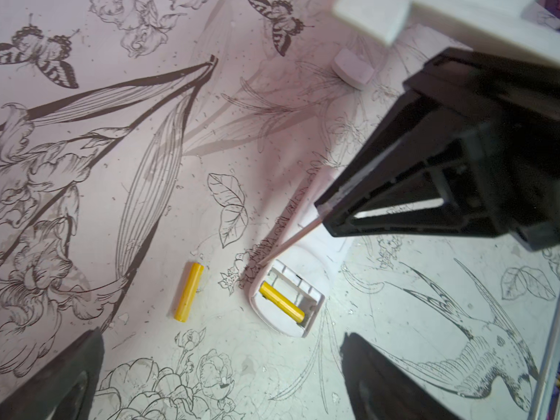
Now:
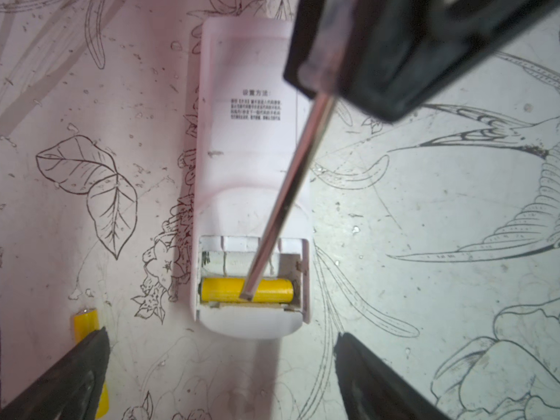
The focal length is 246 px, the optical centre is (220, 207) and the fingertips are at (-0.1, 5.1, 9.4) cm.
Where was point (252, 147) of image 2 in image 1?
[319, 235]
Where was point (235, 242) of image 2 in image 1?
[290, 273]
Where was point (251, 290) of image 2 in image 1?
[283, 303]
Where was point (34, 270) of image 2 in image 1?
[180, 227]
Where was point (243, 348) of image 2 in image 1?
[264, 337]
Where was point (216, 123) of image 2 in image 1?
[308, 213]
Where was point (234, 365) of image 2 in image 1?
[255, 343]
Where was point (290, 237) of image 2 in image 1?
[316, 289]
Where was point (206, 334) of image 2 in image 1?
[250, 315]
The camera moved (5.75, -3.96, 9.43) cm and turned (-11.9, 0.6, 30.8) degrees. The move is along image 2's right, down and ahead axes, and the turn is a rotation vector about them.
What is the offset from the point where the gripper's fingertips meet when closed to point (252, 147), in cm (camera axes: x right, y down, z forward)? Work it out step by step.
In image 1: (319, 235)
Lens distortion: small
Without the rotation = (319, 235) rotated by (11.9, -0.6, -30.8) degrees = (305, 131)
Parallax in x = 305 − 252 = 53 px
Pixels from centre = 305 − 220 = 85 px
Depth = (focal length × move right − pixels from centre × move ahead) ÷ parallax = (246 × 5.75 − 85 × 9.43) ÷ 53 = (1414.5 − 801.55) ÷ 53 = 612.95 ÷ 53 = 11.6 cm
Right of the camera ≈ 1.5 cm
Down from the camera ≈ -2.6 cm
Offset = (right, down, depth) − fingertips = (1.5, -2.6, 11.6) − (-0.1, 5.1, 9.4) = (1.6, -7.7, 2.2) cm
Would the fingertips close on that exact spot? no
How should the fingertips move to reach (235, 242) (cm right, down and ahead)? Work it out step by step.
In image 1: (290, 273)
Lens distortion: small
Without the rotation = (290, 273) rotated by (11.9, -0.6, -30.8) degrees = (296, 180)
Parallax in y = 180 − 242 = -62 px
Pixels from centre = 180 − 207 = -27 px
Depth = (focal length × move down − pixels from centre × move ahead) ÷ parallax = (246 × (-3.96) − (-27) × 9.43) ÷ (-62) = (-974.16 − (-254.61)) ÷ (-62) = -719.55 ÷ (-62) = 11.6 cm
Right of the camera ≈ 0.7 cm
Down from the camera ≈ 1.5 cm
Offset = (right, down, depth) − fingertips = (0.7, 1.5, 11.6) − (-0.1, 5.1, 9.4) = (0.8, -3.6, 2.2) cm
Would the fingertips close on that exact spot? no
